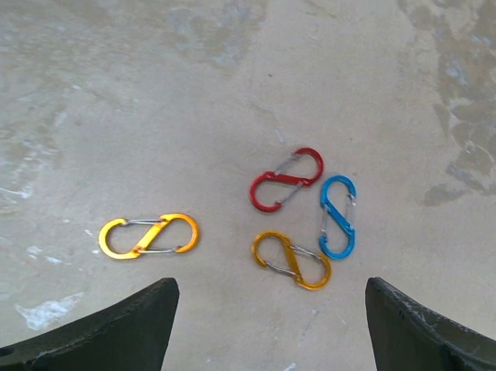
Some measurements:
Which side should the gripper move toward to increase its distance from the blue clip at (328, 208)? left
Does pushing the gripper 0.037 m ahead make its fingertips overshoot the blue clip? no
